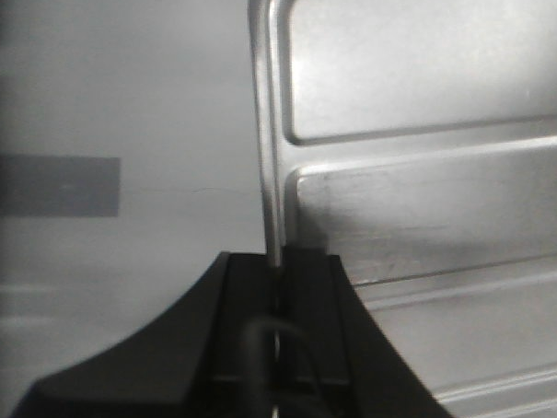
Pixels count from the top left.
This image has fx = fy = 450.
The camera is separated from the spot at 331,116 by five inches.
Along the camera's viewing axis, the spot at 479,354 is seven inches out.
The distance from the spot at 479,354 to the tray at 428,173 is three inches.
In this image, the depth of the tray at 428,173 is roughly six inches.
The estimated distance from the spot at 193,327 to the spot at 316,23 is four inches.
